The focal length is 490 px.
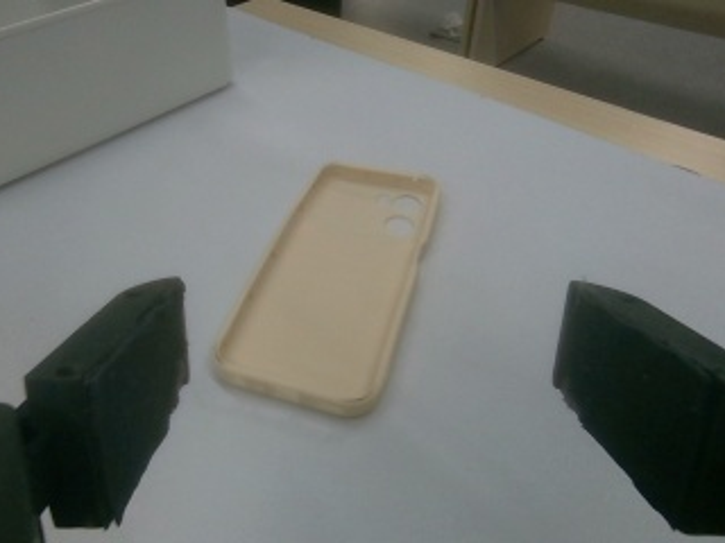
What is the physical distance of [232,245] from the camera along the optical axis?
287 mm

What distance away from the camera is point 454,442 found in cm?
20.9

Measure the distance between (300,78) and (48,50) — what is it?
7.85 inches

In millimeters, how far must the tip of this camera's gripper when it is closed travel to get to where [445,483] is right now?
119

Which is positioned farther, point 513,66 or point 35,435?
point 513,66

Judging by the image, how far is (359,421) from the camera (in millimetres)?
214

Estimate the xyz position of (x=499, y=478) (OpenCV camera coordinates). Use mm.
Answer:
(54, 82, 198)

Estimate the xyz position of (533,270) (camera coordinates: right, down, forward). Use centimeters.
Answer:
(9.3, -0.1, 27.6)

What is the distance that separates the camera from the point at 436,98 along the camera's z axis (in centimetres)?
40.7

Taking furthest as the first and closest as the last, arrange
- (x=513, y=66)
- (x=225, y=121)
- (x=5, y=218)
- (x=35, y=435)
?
(x=513, y=66)
(x=225, y=121)
(x=5, y=218)
(x=35, y=435)

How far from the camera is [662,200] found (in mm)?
317

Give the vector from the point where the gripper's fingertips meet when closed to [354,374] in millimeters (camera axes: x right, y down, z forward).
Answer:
(-4, 41, 116)

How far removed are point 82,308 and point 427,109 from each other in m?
0.286

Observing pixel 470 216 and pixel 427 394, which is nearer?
pixel 427 394

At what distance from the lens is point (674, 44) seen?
2083 mm

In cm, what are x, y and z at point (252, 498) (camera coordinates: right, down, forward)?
(-4.3, 9.0, 19.0)

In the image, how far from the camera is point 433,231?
29.7 centimetres

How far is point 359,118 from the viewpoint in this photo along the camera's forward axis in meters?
0.385

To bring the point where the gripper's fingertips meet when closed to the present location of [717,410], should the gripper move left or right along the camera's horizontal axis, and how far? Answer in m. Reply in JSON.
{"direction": "right", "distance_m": 0.046}

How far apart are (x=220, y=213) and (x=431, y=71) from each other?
0.944 ft

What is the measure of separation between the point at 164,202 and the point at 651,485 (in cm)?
30.2

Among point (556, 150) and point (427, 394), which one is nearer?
point (427, 394)

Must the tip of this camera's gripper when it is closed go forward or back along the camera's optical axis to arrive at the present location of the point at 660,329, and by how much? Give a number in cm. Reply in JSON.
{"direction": "back", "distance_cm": 3.3}

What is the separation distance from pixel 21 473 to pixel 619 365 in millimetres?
86

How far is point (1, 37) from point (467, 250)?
0.996 ft

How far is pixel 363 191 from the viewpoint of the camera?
0.322 m

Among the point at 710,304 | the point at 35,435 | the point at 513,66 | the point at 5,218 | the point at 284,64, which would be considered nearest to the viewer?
the point at 35,435
